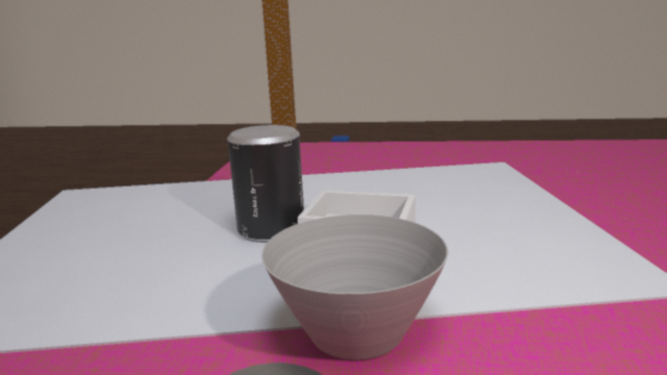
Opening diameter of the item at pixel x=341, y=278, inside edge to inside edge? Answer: 5.0 inches.
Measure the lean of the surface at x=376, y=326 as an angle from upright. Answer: 25°.
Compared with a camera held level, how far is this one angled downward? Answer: 18°.
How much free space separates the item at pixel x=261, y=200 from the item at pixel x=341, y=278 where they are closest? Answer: 4.6 inches.
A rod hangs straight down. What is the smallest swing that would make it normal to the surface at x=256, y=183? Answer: 90°.
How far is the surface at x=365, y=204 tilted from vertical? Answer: 0°.
